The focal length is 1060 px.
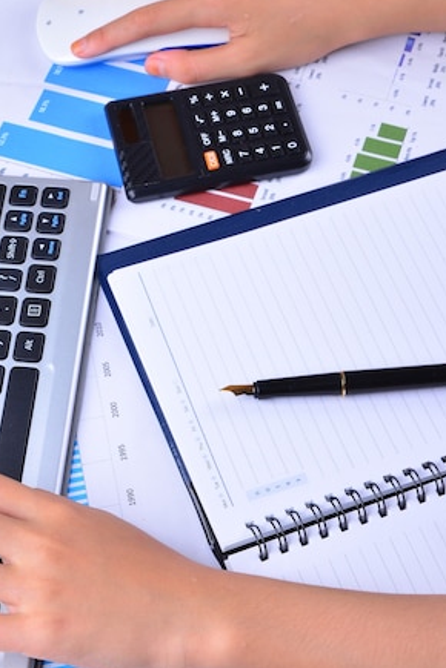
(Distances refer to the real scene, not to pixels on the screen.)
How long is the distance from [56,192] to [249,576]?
29cm

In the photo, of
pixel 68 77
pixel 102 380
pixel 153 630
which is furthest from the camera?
pixel 68 77

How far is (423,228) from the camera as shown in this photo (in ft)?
2.40

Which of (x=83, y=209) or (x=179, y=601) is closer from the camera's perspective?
(x=179, y=601)

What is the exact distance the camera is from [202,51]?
79 centimetres

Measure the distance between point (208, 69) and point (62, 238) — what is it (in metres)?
0.19

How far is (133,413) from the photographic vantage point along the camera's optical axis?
2.20ft

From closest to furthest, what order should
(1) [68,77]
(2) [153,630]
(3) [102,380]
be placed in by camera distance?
(2) [153,630], (3) [102,380], (1) [68,77]

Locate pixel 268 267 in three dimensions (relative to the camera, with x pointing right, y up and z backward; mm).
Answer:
(30, 44, -714)

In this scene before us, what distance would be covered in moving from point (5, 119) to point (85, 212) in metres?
0.12

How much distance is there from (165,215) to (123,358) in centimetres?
12

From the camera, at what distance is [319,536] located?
63cm

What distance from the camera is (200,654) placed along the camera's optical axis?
1.88 feet

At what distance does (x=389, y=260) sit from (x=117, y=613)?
11.9 inches

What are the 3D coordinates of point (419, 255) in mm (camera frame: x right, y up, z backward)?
(133, 53, -720)

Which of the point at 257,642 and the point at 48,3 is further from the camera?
the point at 48,3

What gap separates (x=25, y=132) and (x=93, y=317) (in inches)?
6.5

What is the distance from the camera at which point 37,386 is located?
65cm

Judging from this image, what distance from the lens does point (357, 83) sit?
2.66ft

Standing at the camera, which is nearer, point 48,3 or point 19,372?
point 19,372

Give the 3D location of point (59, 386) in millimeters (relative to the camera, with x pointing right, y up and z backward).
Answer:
(-101, -32, -654)

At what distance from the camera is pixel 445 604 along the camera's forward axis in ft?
1.90

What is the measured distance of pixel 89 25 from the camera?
0.80m
